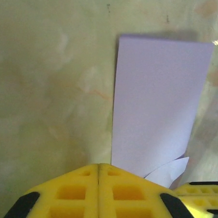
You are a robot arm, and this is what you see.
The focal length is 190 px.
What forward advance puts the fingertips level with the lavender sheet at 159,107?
around 48 millimeters
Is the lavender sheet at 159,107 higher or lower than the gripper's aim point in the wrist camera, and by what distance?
3 millimeters up
